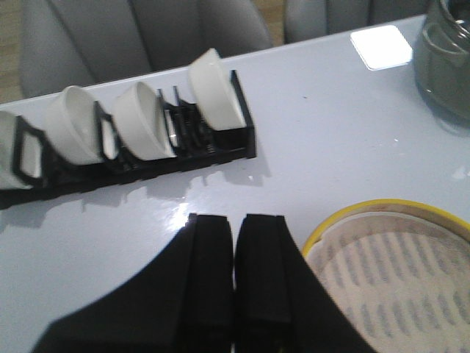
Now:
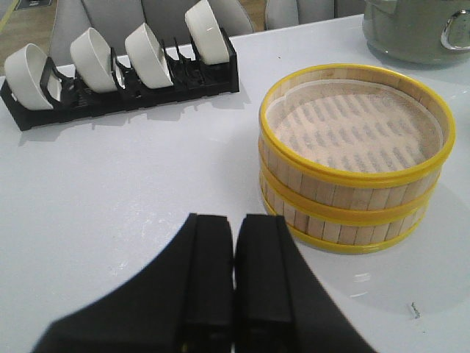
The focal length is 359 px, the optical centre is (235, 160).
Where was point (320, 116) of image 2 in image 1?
[367, 274]
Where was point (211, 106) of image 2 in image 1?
[224, 178]
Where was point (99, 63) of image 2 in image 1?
[79, 144]
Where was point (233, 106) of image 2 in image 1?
[249, 180]
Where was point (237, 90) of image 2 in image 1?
[254, 156]
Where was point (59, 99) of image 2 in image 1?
[38, 174]
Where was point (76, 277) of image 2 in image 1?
out of view
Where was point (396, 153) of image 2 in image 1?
out of view
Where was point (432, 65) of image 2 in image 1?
out of view
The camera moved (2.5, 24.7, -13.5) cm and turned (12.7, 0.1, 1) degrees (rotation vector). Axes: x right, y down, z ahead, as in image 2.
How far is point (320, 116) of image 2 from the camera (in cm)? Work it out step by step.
Same point in image 1: (367, 274)
Lens distortion: small
Corrected for the turn = (367, 274) rotated by (-12.7, -0.1, -1) degrees = (383, 367)
Shift in y = 367 − 116 = 251 px
Pixels from centre = 367 − 160 = 207 px
Depth = (focal length × move down − pixels from centre × move ahead) / shift = (359 × 24.7 − 207 × (-13.5)) / 251 = (8867.3 − (-2794.5)) / 251 = 11661.8 / 251 = 46.5 cm
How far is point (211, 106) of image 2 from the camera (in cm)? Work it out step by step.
Same point in image 1: (224, 178)
Lens distortion: small
Corrected for the turn = (224, 178) rotated by (-12.7, -0.1, -1) degrees = (224, 260)
Shift in y = 260 − 106 = 154 px
Pixels from centre = 260 − 160 = 100 px
Depth = (focal length × move down − pixels from centre × move ahead) / shift = (359 × 24.7 − 100 × (-13.5)) / 154 = (8867.3 − (-1350)) / 154 = 10217.3 / 154 = 66.3 cm
